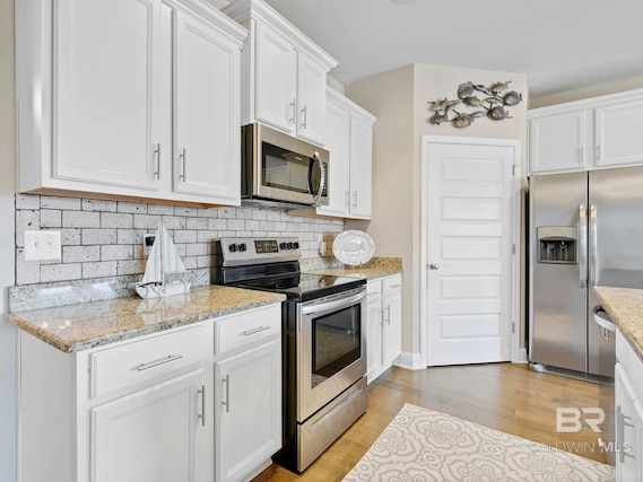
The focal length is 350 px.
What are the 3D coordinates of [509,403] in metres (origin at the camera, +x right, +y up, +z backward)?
(1.29, -1.13, -2.51)

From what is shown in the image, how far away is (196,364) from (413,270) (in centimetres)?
230

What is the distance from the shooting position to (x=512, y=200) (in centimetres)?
329

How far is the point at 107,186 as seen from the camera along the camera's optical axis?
4.36 feet

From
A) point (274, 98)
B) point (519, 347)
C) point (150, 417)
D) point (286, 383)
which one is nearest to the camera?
point (150, 417)

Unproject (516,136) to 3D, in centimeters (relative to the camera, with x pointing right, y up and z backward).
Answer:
(179, 96, -333)

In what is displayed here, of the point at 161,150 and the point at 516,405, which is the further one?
the point at 516,405

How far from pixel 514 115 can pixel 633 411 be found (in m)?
2.95

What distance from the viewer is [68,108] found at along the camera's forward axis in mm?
1207

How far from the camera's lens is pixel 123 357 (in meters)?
1.06

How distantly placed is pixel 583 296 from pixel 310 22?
301cm

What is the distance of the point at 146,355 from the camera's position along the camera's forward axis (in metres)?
1.12

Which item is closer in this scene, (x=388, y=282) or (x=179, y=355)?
(x=179, y=355)

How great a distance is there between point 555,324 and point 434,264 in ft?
3.55

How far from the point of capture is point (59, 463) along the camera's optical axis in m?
1.06

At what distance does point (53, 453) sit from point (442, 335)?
9.45ft

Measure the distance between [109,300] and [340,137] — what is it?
206cm

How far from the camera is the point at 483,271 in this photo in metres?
3.28

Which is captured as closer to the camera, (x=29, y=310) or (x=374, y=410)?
(x=29, y=310)

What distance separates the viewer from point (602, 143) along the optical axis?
3232 mm

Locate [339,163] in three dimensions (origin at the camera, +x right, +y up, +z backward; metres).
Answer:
(0.14, 0.63, -2.88)

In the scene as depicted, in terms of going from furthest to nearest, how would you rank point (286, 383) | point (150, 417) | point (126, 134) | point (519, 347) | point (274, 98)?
point (519, 347) > point (274, 98) > point (286, 383) > point (126, 134) > point (150, 417)

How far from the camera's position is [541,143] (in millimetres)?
3454
